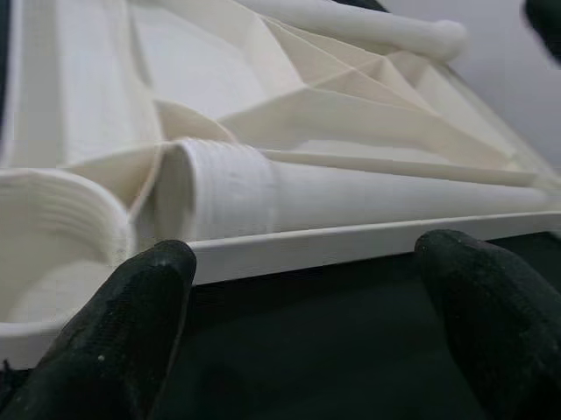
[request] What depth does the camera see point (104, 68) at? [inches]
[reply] About 8.6 in
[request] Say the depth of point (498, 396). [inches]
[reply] About 2.6 in
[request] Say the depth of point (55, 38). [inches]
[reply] About 8.5 in
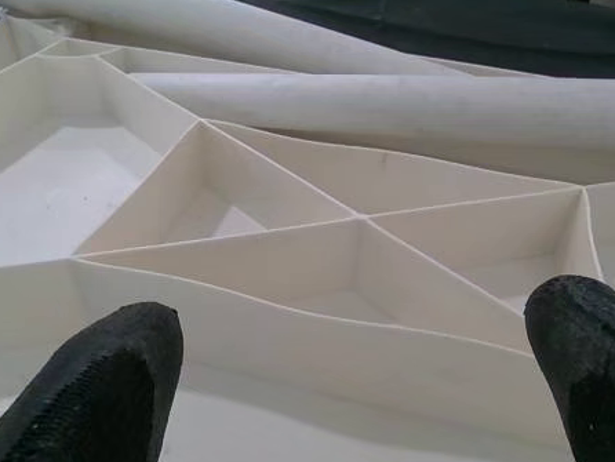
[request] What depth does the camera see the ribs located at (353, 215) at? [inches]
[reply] About 8.4 in
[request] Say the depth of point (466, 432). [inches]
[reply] About 6.9 in
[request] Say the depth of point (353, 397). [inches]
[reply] About 7.2 in
